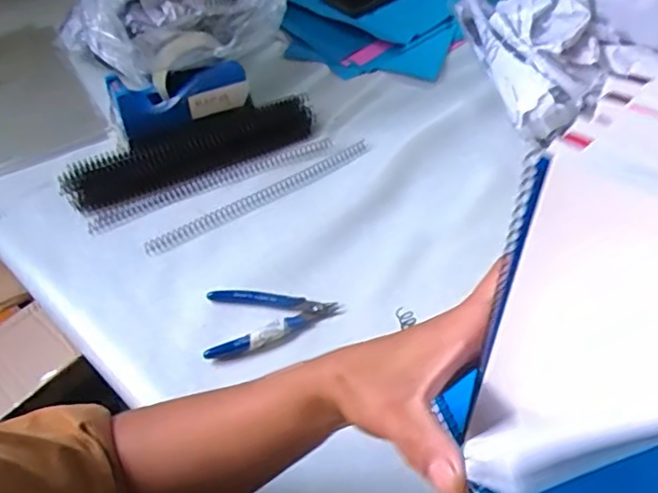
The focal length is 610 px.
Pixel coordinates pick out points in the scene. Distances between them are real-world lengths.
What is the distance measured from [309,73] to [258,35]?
0.137m

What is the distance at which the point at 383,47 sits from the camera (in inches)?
33.23

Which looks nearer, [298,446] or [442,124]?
[298,446]

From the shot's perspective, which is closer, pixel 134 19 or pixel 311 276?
pixel 311 276

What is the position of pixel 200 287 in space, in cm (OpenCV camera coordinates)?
(-12.4, 3.9, 58.6)

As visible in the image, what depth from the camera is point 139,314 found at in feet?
1.901

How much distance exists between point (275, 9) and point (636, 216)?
57.3 centimetres

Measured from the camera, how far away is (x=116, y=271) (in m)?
0.613

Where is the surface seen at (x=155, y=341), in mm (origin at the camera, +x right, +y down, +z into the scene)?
(-160, 87, 563)

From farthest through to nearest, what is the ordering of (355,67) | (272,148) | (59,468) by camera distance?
(355,67)
(272,148)
(59,468)

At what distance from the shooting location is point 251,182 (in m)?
0.681

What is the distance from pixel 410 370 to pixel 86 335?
390 millimetres

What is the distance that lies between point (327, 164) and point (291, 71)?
0.601ft

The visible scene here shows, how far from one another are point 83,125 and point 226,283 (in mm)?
317

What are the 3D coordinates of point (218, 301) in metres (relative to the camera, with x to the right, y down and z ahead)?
(-0.104, 0.052, 0.577)

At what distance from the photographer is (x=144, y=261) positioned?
2.023ft

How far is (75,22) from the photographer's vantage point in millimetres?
803

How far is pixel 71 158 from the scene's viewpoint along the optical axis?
70.2 centimetres

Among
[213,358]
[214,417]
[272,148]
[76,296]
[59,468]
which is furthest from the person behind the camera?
[272,148]

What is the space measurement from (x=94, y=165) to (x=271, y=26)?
0.254m

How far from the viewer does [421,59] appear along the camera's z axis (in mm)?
860

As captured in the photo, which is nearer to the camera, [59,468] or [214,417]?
[59,468]

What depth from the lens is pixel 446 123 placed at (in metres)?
0.751
